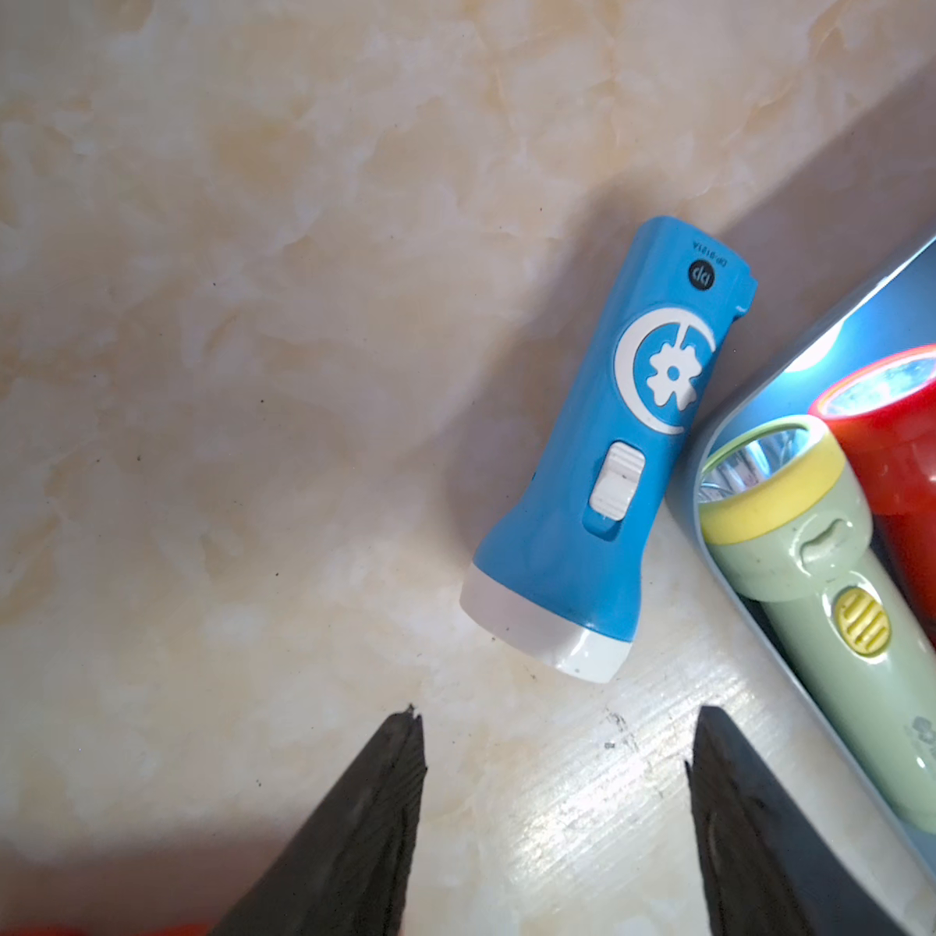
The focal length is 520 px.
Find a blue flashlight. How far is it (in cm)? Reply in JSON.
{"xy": [551, 590], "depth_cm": 12.3}
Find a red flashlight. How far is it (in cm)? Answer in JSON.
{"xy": [914, 417], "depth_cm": 14.1}
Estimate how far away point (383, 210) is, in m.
0.16
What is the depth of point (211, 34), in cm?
14.9
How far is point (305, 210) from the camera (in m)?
0.15
